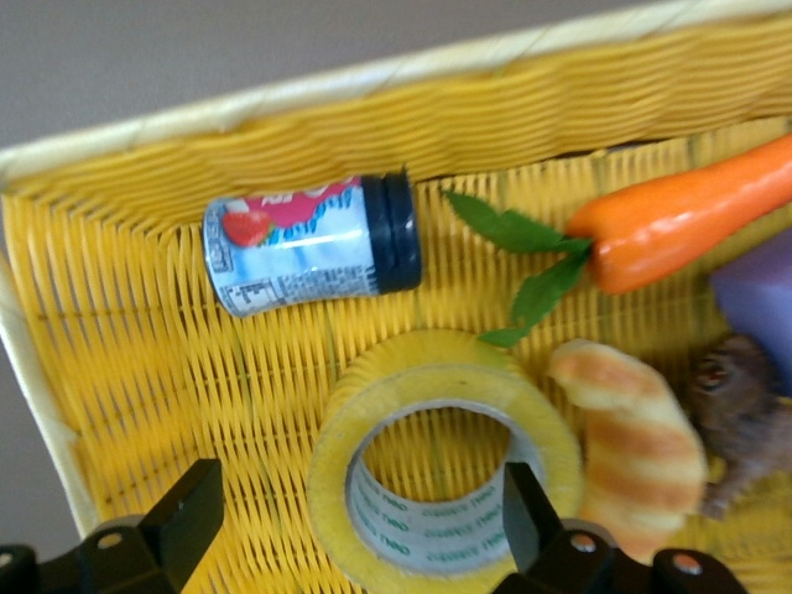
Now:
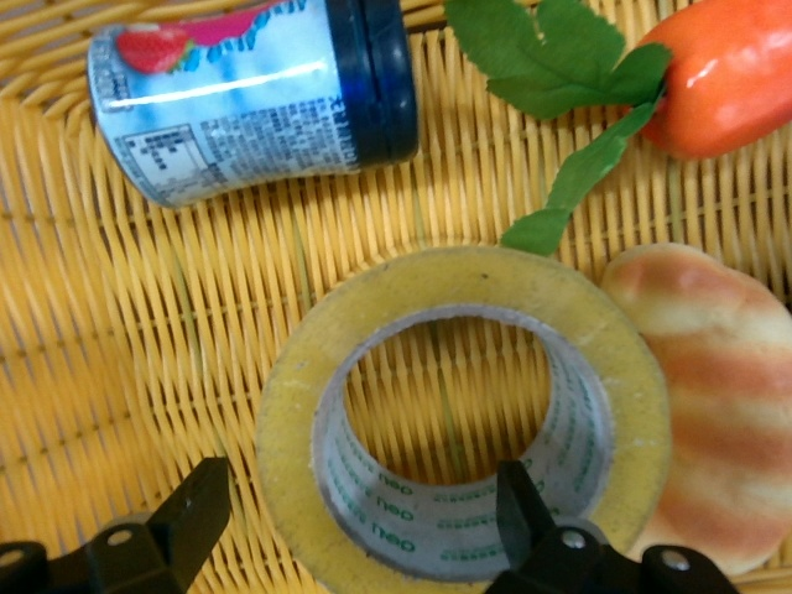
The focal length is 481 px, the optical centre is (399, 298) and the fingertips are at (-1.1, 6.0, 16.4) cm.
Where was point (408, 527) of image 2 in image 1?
[405, 536]
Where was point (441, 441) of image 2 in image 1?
[428, 470]
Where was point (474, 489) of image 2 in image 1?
[452, 506]
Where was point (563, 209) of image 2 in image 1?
[521, 324]
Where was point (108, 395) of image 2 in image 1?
[182, 434]
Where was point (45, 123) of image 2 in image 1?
[146, 241]
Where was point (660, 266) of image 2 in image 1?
[586, 363]
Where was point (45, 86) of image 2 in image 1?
[150, 219]
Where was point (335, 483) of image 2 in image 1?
[357, 508]
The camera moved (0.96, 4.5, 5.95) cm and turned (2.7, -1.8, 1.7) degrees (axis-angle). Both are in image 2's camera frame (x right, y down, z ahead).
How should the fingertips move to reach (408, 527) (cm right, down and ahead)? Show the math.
Match in image 1: (405, 536)
Lens distortion: small
With the camera's turn undone = (405, 536) rotated by (-2.7, 1.8, -1.7) degrees = (428, 565)
Disparity in y = 565 − 527 = 38 px
Pixels from centre = 565 − 298 = 267 px
Depth = (focal length × move down − pixels from centre × move ahead) / disparity = (481 × 4.5 − 267 × 5.95) / 38 = (2164.5 − 1588.65) / 38 = 575.85 / 38 = 15.2 cm
Right of the camera = (x − centre x) × depth / focal length = (408 − 399) × 15.2 / 481 = 0.3 cm
Down from the camera = (y − centre y) × depth / focal length = (527 − 298) × 15.2 / 481 = 7.2 cm
Offset = (right, down, depth) − fingertips = (0.3, 7.2, 15.2) − (-1.1, 6.0, 16.4) = (1.4, 1.2, -1.2) cm
Would closing now pinch that exact spot? maybe
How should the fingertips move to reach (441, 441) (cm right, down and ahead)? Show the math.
Match in image 1: (428, 470)
Lens distortion: small
With the camera's turn undone = (428, 470) rotated by (-2.7, 1.8, -1.7) degrees = (449, 495)
Disparity in y = 495 − 441 = 54 px
Pixels from centre = 495 − 298 = 197 px
Depth = (focal length × move down − pixels from centre × move ahead) / disparity = (481 × 4.5 − 197 × 5.95) / 54 = (2164.5 − 1172.15) / 54 = 992.35 / 54 = 18.4 cm
Right of the camera = (x − centre x) × depth / focal length = (441 − 399) × 18.4 / 481 = 1.6 cm
Down from the camera = (y − centre y) × depth / focal length = (441 − 298) × 18.4 / 481 = 5.5 cm
Offset = (right, down, depth) − fingertips = (1.6, 5.5, 18.4) − (-1.1, 6.0, 16.4) = (2.7, -0.5, 2.0) cm
Would closing now pinch that exact spot? no
